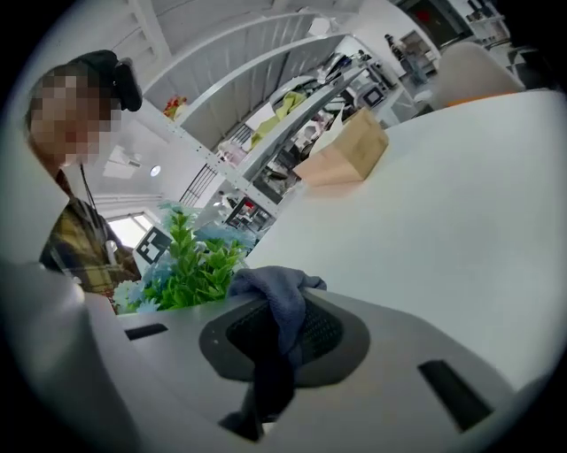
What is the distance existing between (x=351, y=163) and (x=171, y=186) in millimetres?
7961

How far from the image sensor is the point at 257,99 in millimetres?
944

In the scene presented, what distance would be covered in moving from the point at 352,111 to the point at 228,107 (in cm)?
100.6

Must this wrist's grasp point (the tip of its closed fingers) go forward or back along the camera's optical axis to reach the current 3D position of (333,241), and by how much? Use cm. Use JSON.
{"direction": "forward", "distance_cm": 7.3}

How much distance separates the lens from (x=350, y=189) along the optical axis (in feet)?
0.725

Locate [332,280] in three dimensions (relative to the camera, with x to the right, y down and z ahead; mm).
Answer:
(50, 65, 137)

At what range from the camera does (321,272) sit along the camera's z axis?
160 millimetres

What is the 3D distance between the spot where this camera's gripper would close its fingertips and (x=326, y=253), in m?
0.091

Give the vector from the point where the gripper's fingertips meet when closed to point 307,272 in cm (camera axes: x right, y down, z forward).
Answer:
(3.6, 1.7, 7.3)

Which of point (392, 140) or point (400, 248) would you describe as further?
point (392, 140)

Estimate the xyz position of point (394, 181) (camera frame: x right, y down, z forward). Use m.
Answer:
(0.141, -0.053, 0.145)

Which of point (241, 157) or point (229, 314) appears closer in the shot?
point (229, 314)

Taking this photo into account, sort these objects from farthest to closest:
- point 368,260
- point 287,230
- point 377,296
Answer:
point 287,230 > point 368,260 > point 377,296

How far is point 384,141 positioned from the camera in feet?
0.632

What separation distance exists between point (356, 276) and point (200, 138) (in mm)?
1108

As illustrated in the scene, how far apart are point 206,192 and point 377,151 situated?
7.438 m

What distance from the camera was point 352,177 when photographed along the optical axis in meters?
0.214

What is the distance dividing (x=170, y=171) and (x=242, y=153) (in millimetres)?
7342

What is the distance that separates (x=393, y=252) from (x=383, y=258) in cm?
1.1

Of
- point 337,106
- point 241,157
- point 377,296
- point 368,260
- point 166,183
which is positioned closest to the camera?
point 377,296

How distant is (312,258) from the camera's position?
191 millimetres

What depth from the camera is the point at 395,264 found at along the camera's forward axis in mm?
93

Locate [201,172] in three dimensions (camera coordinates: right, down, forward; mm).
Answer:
(-4330, -2522, 5847)

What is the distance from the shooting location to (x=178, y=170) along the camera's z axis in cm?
520.2

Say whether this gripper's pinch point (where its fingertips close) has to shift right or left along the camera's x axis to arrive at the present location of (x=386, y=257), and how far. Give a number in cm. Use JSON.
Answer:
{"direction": "right", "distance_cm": 9.8}

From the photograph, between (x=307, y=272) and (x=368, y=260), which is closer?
(x=368, y=260)

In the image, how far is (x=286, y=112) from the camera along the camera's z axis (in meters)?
0.621
